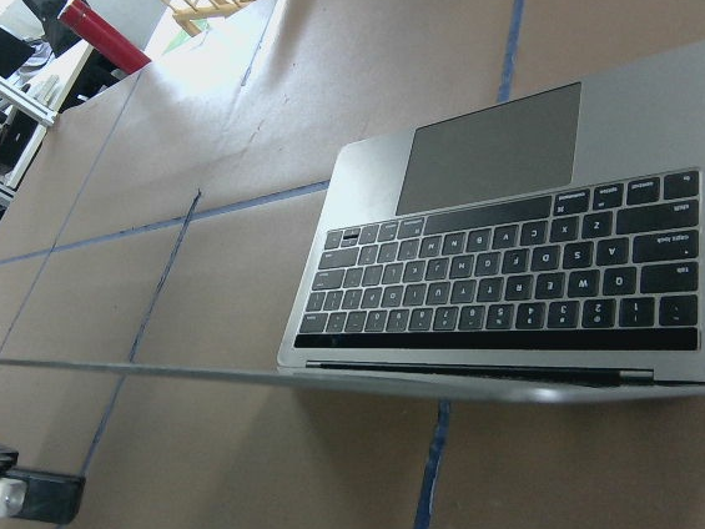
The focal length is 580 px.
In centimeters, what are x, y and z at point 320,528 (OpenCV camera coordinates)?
(-2.1, 16.8, 36.5)

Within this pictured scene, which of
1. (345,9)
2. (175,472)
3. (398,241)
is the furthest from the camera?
(345,9)

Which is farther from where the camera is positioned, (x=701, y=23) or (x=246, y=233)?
(x=246, y=233)

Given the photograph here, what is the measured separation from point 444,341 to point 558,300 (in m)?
0.074

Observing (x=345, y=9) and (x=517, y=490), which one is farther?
(x=345, y=9)

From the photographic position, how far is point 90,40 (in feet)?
4.341

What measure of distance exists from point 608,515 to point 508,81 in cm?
31.9

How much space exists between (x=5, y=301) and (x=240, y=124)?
576mm

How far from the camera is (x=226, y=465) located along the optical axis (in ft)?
1.464

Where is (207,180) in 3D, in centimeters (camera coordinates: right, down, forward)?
(-17.7, -10.3, 70.7)

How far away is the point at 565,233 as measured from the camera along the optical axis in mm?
345

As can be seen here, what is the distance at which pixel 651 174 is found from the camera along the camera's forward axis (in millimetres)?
328

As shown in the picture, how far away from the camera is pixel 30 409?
28.28 inches

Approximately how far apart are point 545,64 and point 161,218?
0.502 m

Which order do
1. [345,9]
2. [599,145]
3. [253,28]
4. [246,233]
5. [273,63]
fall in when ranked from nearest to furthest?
[599,145], [246,233], [345,9], [273,63], [253,28]

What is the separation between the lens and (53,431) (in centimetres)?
65.3

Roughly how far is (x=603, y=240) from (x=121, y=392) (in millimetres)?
491

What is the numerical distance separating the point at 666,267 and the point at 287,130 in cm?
44.2

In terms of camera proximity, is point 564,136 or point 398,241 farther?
point 398,241

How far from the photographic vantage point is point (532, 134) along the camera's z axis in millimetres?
400

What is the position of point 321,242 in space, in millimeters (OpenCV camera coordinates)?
(-27, -19, 491)

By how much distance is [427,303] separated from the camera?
0.386 m

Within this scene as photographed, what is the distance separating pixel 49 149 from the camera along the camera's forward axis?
1.299 m
